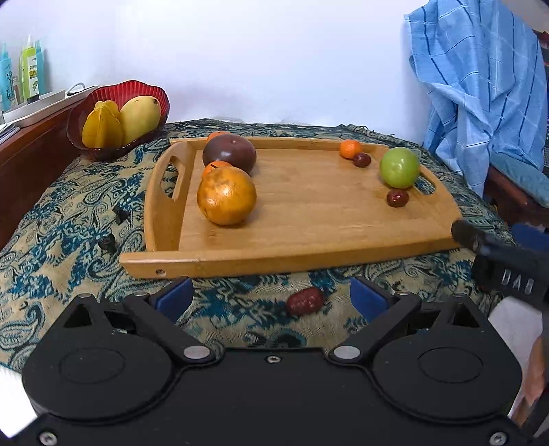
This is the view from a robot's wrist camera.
Between point column 261, row 228 and point column 298, row 418, the nearer to the camera turns out to be point column 298, row 418.
The camera sees point column 384, row 96 at a depth of 65.8 cm.
The depth of point column 408, row 26 is 47.9 cm.
